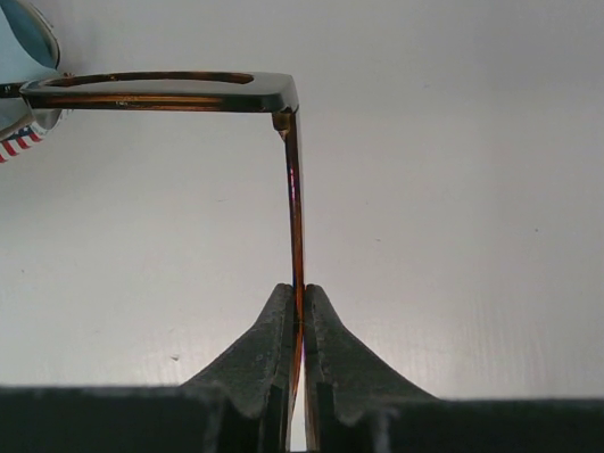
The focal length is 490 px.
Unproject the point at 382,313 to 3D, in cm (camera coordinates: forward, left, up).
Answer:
(30.6, -5.1, -5.5)

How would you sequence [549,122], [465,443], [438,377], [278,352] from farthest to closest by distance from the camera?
[438,377], [549,122], [278,352], [465,443]

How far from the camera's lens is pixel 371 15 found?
0.288 m

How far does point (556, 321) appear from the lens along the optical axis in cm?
29.7

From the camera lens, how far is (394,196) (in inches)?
11.73

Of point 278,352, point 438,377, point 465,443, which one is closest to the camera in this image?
point 465,443

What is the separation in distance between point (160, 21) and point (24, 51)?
79mm

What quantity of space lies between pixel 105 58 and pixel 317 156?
0.146 metres

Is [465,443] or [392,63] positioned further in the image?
[392,63]

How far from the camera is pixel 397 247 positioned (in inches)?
11.85

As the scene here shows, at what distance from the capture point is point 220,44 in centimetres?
29.8

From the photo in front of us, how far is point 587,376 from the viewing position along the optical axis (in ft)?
0.980

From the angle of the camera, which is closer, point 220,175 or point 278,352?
point 278,352

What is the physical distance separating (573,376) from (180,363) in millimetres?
251

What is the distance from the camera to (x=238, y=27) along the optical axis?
11.66 inches

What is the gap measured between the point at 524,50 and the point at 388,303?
16.9 cm

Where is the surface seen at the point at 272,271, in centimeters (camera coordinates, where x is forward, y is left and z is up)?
(31.0, 1.9, -2.9)

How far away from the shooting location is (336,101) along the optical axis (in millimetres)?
295

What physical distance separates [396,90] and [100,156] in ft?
0.620

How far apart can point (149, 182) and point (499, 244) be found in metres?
0.221

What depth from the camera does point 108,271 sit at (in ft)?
1.051

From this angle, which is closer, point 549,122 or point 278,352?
point 278,352

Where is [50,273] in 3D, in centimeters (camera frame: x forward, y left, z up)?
(32.4, 16.7, -3.2)
